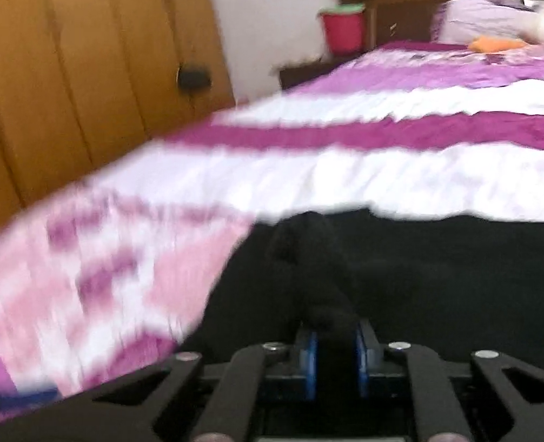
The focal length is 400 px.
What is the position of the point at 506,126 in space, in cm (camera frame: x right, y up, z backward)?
(32.9, 13.8, -49.3)

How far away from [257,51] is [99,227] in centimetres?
227.9

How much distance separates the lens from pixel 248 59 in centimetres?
258.8

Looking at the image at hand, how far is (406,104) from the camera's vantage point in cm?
73.7

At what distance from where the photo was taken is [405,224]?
0.33 metres

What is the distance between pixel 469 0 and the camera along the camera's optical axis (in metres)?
1.53

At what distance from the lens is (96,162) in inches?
77.78

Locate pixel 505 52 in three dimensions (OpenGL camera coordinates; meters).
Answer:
(0.775, 0.590, -1.122)

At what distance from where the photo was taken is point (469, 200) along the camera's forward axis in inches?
13.57

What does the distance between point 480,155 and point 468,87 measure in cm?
53.0

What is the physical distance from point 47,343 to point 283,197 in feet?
0.97

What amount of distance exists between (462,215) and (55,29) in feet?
6.86

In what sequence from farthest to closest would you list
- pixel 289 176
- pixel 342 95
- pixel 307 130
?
pixel 342 95, pixel 307 130, pixel 289 176

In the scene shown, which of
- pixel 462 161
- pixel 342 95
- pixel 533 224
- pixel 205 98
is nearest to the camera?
pixel 533 224

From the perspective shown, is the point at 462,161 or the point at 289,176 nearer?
the point at 462,161

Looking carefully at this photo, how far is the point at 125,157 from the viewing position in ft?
6.95

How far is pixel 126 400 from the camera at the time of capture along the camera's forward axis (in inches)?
2.96

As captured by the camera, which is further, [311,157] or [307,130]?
[307,130]

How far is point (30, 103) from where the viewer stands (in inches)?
64.03

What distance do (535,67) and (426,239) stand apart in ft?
2.80

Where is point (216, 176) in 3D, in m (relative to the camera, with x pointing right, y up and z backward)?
(-0.083, 0.066, -0.597)

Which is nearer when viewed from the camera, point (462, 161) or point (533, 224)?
point (533, 224)

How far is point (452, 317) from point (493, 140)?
0.33 metres
